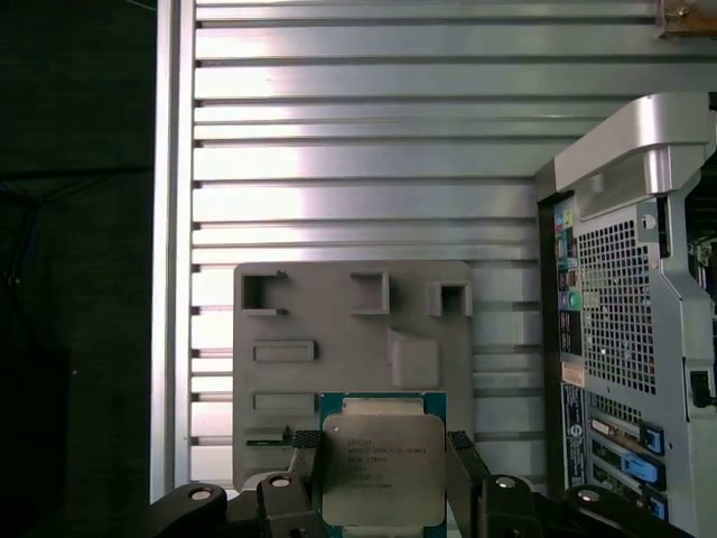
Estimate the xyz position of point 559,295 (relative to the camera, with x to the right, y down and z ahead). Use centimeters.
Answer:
(18.0, 1.9, 39.3)

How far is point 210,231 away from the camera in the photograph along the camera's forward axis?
42.1 centimetres

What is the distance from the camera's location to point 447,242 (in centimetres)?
41.9

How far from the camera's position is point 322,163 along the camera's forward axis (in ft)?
1.390

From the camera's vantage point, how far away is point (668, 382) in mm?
255

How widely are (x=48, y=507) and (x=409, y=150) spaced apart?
1383mm

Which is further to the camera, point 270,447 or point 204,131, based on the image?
point 204,131

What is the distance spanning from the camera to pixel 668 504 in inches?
10.16

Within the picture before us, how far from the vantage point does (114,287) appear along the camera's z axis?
1.253 meters

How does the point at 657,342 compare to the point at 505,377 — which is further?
the point at 505,377

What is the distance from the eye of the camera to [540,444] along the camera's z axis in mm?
406

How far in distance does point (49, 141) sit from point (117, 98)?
0.233 meters

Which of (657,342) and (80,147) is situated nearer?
(657,342)

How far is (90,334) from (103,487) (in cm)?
42.0

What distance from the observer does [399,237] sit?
1.375 ft

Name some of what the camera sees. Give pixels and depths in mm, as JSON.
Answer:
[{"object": "grey block", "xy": [346, 337], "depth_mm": 405}, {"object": "cpu", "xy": [381, 471], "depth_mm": 151}]

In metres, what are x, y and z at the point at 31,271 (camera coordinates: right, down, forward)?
(-0.927, -0.005, 1.257)

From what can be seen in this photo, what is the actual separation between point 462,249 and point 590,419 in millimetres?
180
